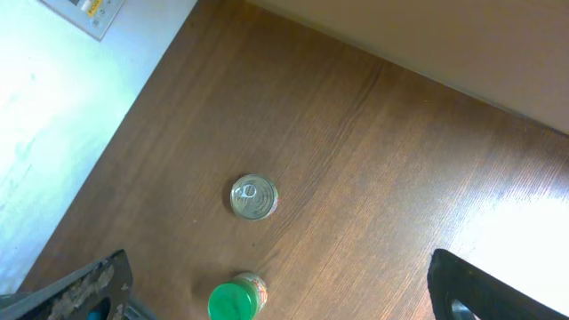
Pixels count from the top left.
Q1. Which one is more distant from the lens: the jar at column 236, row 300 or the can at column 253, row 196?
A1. can

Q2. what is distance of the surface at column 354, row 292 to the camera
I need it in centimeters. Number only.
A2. 44.5

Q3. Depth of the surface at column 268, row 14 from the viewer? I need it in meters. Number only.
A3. 0.567

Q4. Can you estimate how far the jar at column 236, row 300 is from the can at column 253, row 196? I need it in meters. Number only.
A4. 0.157

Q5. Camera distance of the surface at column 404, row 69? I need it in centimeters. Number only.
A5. 49.0

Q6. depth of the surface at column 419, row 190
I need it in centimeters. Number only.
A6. 45.1

